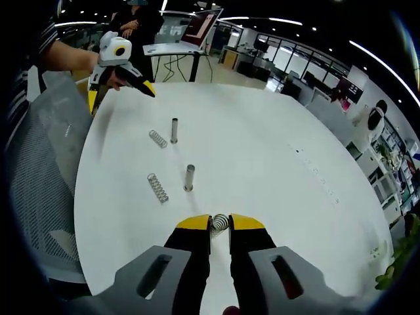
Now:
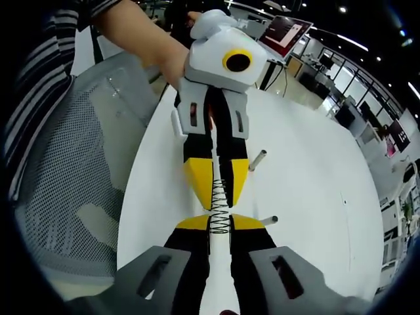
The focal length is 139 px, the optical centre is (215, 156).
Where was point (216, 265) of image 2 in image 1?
[157, 233]
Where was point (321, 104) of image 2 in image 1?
[265, 87]
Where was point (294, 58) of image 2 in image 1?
[230, 51]
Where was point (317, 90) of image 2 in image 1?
[257, 74]
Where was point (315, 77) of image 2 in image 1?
[253, 63]
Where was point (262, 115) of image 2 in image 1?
[184, 100]
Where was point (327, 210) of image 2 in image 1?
[274, 161]
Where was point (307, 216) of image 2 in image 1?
[249, 170]
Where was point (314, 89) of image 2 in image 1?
[254, 74]
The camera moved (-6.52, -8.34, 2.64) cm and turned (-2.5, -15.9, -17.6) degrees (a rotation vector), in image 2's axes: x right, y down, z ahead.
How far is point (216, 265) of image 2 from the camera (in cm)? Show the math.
Same point in image 1: (157, 233)
Lens distortion: too large to triangulate
Depth by eye ≈ 16.1 cm
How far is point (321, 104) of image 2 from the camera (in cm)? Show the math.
Same point in image 1: (265, 87)
Lens distortion: too large to triangulate
Depth by eye ≈ 305.7 cm
